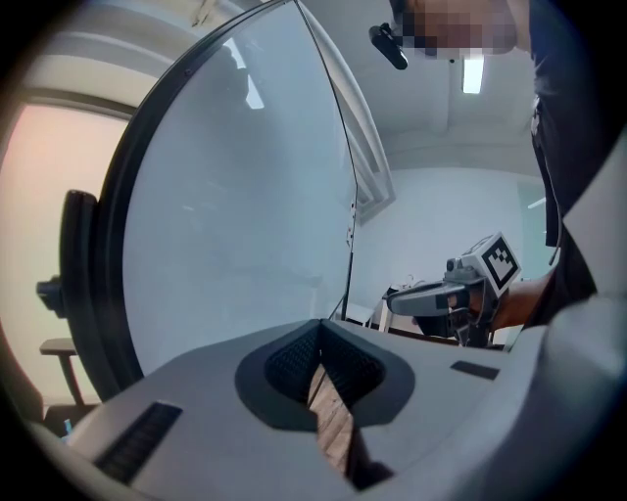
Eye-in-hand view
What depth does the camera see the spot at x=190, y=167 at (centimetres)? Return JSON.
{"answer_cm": 8.8}
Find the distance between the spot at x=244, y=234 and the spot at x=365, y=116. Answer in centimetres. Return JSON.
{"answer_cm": 108.3}
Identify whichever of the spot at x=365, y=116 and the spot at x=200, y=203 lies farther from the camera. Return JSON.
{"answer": "spot at x=365, y=116"}
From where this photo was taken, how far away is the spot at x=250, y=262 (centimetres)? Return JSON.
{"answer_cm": 16.8}
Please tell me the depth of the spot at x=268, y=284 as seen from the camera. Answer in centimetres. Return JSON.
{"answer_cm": 20.6}
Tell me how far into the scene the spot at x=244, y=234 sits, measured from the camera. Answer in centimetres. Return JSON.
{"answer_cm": 15.5}
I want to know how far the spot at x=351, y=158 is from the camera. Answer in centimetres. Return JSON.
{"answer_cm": 79.5}
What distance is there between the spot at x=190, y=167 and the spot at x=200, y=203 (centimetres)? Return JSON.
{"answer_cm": 3.0}
